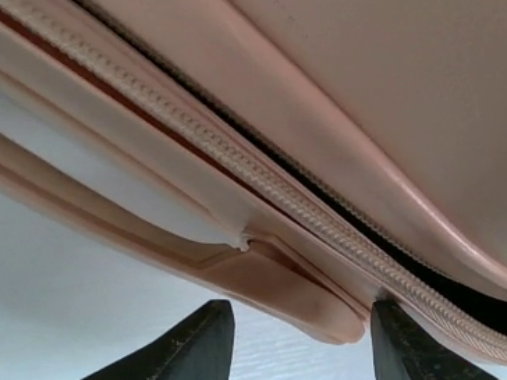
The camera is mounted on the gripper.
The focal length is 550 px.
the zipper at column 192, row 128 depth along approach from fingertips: 7 millimeters
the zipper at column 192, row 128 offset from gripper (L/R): 20 millimeters to the left
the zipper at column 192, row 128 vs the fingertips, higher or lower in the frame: higher
